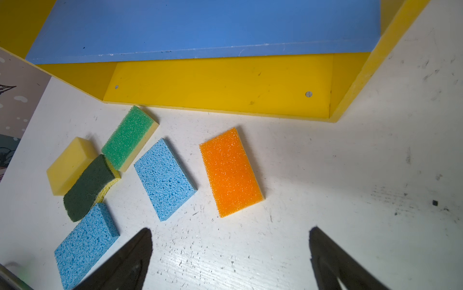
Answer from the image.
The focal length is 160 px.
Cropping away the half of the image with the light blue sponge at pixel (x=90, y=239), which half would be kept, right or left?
Right.
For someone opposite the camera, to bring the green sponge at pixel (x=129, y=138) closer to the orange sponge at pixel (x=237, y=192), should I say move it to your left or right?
Left.
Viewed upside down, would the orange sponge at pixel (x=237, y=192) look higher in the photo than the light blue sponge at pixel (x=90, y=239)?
No.
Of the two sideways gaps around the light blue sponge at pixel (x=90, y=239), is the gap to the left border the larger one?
No.
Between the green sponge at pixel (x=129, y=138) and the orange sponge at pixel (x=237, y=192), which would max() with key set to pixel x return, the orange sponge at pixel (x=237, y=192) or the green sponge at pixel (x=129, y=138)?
The orange sponge.
